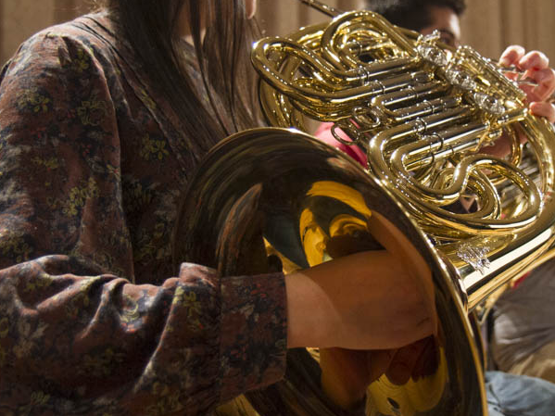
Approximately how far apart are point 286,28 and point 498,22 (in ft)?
5.99

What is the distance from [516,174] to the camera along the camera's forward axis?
3.52 ft

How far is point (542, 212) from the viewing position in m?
1.00

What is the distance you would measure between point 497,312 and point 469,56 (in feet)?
3.64

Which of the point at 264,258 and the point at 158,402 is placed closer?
the point at 158,402

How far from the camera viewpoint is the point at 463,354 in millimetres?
714

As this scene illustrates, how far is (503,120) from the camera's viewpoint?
1.14 meters

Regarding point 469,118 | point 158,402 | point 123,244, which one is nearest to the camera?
point 158,402

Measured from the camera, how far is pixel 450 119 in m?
1.09

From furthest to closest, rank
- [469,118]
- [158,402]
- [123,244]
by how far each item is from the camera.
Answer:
[469,118] → [123,244] → [158,402]

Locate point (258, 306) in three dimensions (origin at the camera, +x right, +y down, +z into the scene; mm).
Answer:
(-15, 83, 742)

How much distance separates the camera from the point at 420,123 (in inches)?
41.3

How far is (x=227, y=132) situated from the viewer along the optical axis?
1.06m

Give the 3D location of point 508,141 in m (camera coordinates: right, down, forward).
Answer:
(0.35, -0.10, 1.28)

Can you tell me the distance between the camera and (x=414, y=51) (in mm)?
1167

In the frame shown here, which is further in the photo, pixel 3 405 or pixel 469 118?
pixel 469 118

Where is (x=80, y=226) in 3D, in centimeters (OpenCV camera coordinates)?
(-18, 2, 83)

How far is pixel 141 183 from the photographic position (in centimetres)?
94

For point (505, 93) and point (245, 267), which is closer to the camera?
point (245, 267)

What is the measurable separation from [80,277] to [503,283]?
1.43ft

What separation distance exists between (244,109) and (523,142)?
0.40m

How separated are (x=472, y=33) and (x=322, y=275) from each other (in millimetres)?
5000

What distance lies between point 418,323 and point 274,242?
19 cm
